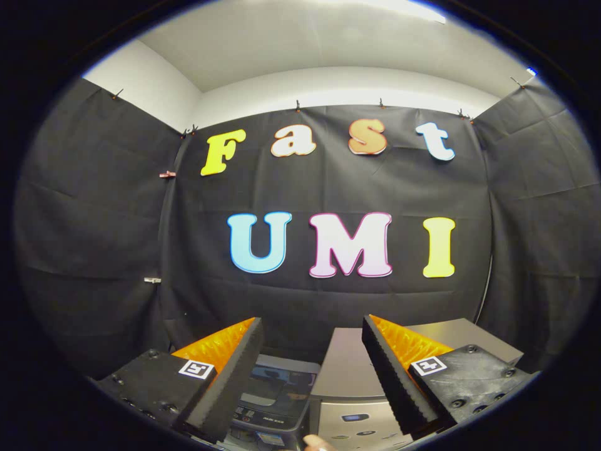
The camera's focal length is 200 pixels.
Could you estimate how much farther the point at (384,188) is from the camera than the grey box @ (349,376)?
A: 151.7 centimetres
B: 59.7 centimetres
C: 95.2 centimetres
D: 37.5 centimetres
B: 59.7 centimetres
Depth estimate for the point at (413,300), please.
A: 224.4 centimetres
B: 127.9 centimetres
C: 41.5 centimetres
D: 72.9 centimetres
D: 72.9 centimetres
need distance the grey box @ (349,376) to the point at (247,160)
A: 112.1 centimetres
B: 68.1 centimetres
A: 112.1 centimetres
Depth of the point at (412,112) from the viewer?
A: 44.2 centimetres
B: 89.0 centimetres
B: 89.0 centimetres
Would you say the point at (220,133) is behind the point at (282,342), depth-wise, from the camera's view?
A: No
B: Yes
B: Yes
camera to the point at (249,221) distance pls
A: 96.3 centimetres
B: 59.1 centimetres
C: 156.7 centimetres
A: 96.3 centimetres
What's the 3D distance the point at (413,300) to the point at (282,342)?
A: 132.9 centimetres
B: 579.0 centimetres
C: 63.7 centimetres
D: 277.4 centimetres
C: 63.7 centimetres
